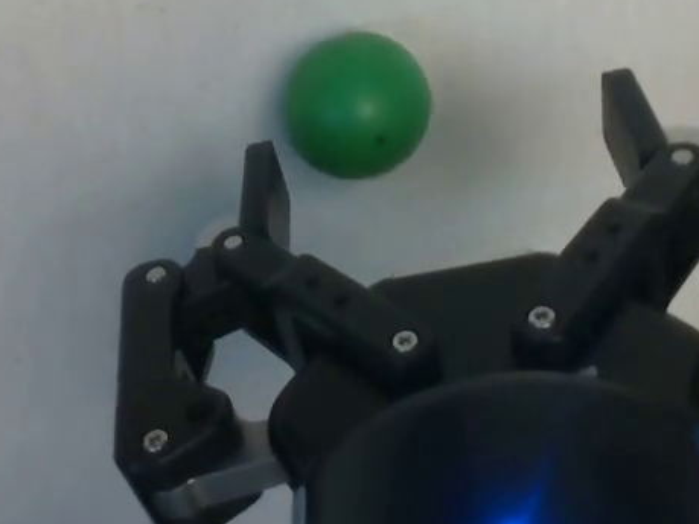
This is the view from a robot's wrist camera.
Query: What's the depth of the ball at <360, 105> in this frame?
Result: about 257 millimetres
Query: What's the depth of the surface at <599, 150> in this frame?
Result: about 326 millimetres
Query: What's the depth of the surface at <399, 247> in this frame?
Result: about 336 millimetres
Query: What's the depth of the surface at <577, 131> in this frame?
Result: about 320 millimetres
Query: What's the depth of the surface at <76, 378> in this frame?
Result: about 344 millimetres
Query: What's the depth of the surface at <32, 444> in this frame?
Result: about 359 millimetres
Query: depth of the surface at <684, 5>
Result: about 299 millimetres
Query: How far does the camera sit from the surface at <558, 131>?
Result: about 318 millimetres
